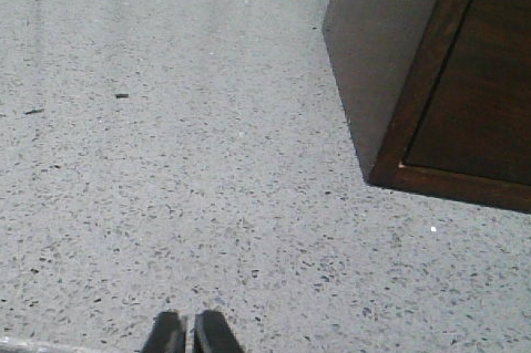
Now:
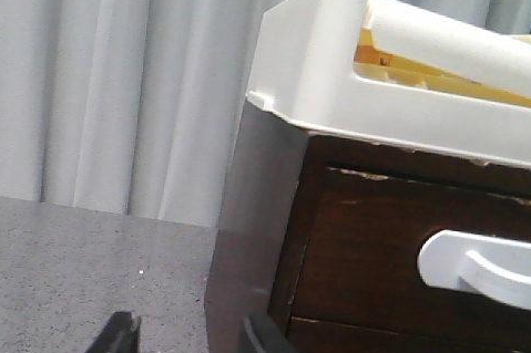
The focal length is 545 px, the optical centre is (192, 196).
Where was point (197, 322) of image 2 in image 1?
[316, 45]
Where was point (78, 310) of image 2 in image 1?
[180, 26]
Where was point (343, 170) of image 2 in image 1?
out of view
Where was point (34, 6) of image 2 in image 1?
out of view
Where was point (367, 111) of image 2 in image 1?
out of view
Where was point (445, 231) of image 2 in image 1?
out of view
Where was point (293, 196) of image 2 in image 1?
out of view
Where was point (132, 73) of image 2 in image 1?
out of view
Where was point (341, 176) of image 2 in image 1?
out of view
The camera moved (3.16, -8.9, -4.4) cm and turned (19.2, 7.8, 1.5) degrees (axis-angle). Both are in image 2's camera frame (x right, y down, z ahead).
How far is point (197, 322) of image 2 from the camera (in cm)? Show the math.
Same point in image 1: (316, 45)
Lens distortion: small
Corrected for the turn = (316, 45) rotated by (-19.2, -7.8, -1.5) degrees = (235, 231)
Shift in y = 231 - 322 = -91 px
Pixels from centre = 231 - 196 = 35 px
Depth = (focal length * move down - pixels from centre * move ahead) / shift = (545 * (-8.9) - 35 * (-4.4)) / (-91) = (-4850.5 - (-154)) / (-91) = -4696.5 / (-91) = 51.6 cm
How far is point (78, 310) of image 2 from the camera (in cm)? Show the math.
Same point in image 1: (180, 26)
Lens distortion: small
Corrected for the turn = (180, 26) rotated by (-19.2, -7.8, -1.5) degrees = (105, 215)
Shift in y = 215 - 310 = -95 px
Pixels from centre = 215 - 196 = 19 px
Depth = (focal length * move down - pixels from centre * move ahead) / shift = (545 * (-8.9) - 19 * (-4.4)) / (-95) = (-4850.5 - (-83.6)) / (-95) = -4766.9 / (-95) = 50.2 cm
